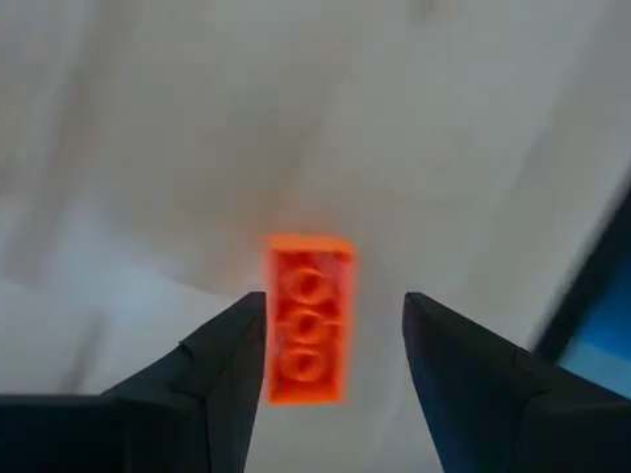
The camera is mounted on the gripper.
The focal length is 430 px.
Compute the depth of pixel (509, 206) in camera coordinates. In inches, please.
7.2 inches
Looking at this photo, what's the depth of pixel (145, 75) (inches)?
5.7 inches
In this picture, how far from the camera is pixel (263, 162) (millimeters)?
159 millimeters
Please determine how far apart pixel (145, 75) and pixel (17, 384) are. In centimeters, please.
12.9 centimeters
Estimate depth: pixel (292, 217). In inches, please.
6.6 inches
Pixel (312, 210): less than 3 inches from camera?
No
